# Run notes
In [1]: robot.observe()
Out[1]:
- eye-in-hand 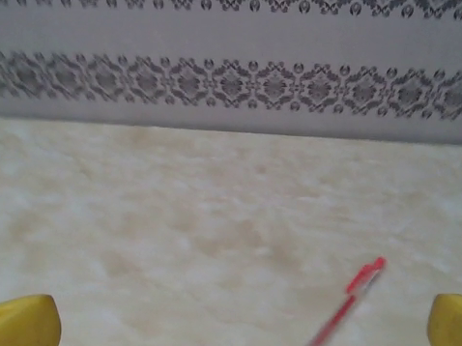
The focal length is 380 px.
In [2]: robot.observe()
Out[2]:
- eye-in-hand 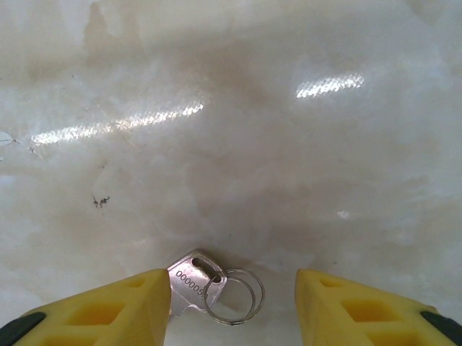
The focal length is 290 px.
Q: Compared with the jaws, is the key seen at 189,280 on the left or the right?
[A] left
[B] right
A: A
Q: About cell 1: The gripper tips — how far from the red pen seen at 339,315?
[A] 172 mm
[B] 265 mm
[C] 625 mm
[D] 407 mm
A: B
